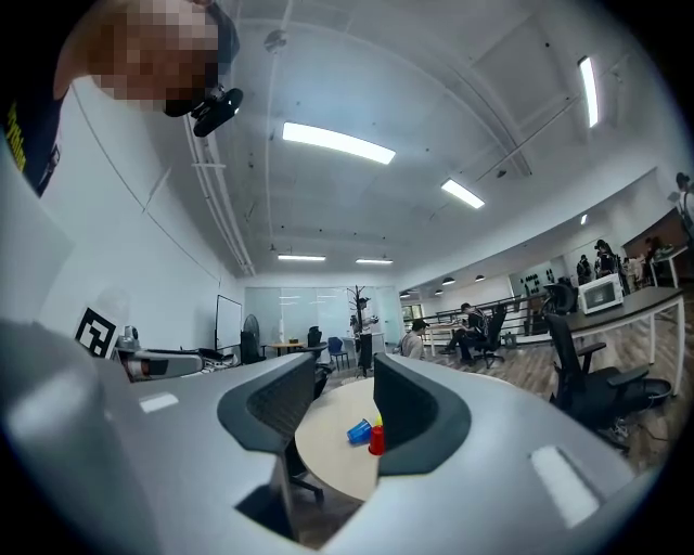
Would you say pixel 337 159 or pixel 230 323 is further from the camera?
pixel 230 323

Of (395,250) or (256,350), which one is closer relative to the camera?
(256,350)

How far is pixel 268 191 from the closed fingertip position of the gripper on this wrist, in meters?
2.541

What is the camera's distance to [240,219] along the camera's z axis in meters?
3.101

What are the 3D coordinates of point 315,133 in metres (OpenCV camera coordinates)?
(-0.291, -1.341, 1.269)

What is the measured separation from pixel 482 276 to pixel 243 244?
6386 mm

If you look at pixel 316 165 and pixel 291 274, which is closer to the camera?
pixel 316 165

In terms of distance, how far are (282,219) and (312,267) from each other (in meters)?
1.898

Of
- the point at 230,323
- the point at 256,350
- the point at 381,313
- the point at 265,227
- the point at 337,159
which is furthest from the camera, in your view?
the point at 381,313

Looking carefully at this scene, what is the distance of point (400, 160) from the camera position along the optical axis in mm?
2475

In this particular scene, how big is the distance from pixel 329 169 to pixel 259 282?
3626 millimetres

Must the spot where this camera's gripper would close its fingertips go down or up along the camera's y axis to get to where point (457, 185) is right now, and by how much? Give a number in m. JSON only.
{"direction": "up", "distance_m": 1.361}

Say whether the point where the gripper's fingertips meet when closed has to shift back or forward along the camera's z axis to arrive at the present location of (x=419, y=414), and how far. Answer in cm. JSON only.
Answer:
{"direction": "back", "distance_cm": 5.1}

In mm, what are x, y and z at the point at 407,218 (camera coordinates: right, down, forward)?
(1664, -1497, 4134)

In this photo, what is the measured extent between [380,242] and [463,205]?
270.5 centimetres

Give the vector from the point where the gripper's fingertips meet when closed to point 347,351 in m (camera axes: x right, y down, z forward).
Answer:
(0.063, 2.059, 4.069)

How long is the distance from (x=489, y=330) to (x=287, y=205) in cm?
466.0

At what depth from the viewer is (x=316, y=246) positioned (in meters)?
4.706

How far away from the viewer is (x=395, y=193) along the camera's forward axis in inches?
129.26

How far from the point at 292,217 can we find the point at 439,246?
13.811 ft

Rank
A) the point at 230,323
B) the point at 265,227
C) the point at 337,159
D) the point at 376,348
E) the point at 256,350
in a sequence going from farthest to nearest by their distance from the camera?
the point at 376,348 > the point at 265,227 > the point at 256,350 > the point at 230,323 > the point at 337,159

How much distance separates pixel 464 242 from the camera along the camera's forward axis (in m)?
3.746

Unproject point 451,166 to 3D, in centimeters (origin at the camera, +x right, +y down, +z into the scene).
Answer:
(203.4, -206.3, 247.4)

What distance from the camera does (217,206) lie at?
1890mm

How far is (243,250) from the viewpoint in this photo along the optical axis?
312.7 centimetres

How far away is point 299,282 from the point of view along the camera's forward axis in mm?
4924

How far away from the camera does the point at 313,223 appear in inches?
162.31
